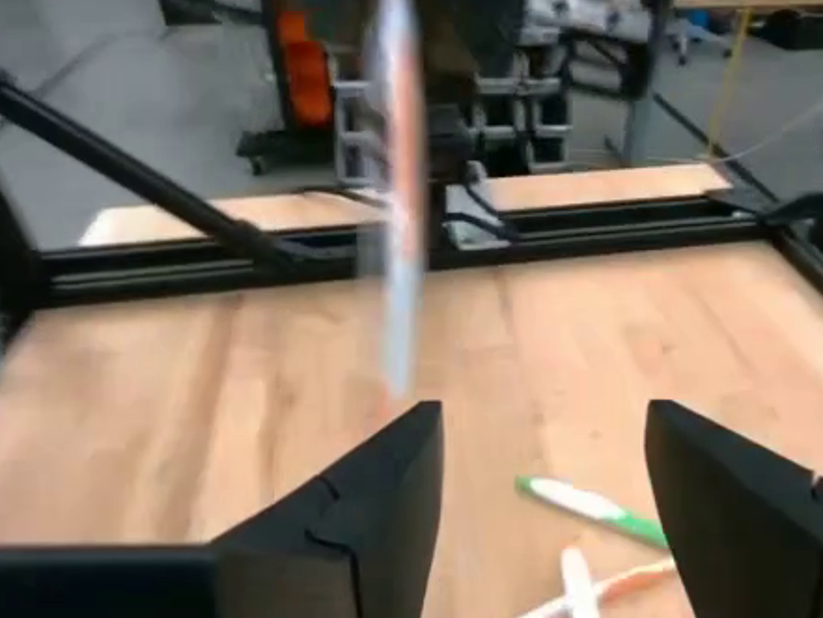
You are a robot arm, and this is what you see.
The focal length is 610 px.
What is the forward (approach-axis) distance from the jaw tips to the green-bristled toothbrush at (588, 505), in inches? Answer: About 8.8 inches.
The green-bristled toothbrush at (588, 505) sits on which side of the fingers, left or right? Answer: That's right.
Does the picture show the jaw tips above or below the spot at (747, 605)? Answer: In the picture, the jaw tips are above the spot at (747, 605).
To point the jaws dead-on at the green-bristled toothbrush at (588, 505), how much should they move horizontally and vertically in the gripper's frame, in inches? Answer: It's 2.1 inches right and 7.4 inches down.
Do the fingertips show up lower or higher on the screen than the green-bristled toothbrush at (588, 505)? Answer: The fingertips are higher in the image.
